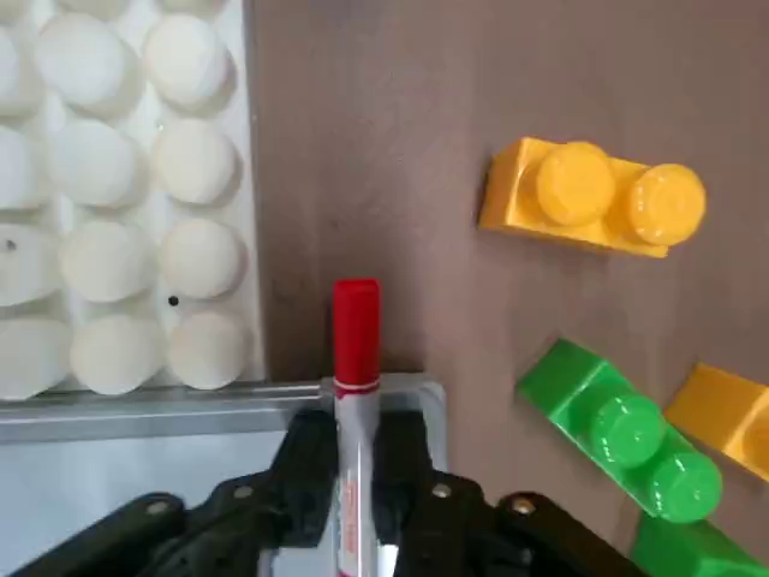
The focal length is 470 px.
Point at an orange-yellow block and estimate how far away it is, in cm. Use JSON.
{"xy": [565, 191], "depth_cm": 14.4}
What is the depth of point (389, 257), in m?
0.196
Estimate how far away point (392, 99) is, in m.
0.188
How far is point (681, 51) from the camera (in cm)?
19.6
